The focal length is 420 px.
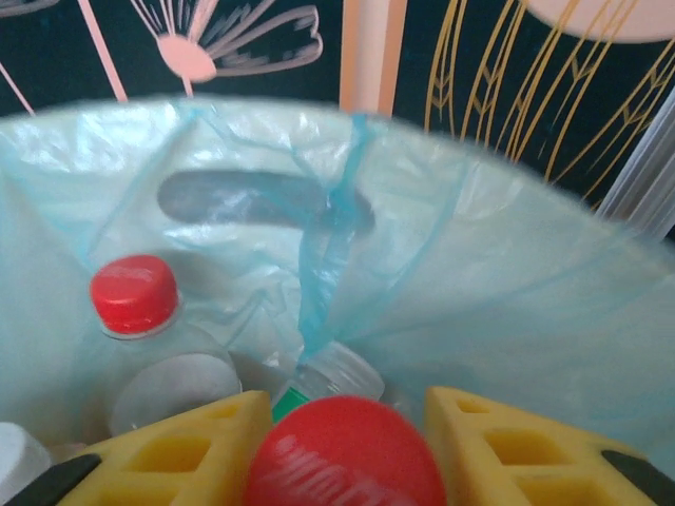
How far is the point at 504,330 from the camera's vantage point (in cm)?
13.1

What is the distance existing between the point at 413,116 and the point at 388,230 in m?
0.211

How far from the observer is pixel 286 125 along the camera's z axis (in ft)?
0.490

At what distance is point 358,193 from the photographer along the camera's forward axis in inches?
6.11

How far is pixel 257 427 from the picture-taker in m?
0.080

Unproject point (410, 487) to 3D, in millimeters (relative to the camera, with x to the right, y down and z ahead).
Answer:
(11, 35, 63)

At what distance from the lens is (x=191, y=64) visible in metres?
0.311

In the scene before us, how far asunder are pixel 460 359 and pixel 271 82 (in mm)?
259

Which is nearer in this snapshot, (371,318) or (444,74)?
(371,318)

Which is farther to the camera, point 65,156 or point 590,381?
point 65,156

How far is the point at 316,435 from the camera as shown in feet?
0.219

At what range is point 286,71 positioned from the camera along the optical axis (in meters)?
0.313

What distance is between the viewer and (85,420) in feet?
0.601

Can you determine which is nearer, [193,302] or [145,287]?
[145,287]

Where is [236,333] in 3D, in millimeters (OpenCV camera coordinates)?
(-49, 37, 205)

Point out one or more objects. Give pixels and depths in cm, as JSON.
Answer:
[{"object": "blue bag", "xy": [474, 274], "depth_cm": 13.8}, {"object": "red-capped bottle", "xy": [134, 295], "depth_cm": 15.0}]

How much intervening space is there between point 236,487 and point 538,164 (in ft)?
1.225

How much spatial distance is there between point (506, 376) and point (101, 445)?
0.373 ft
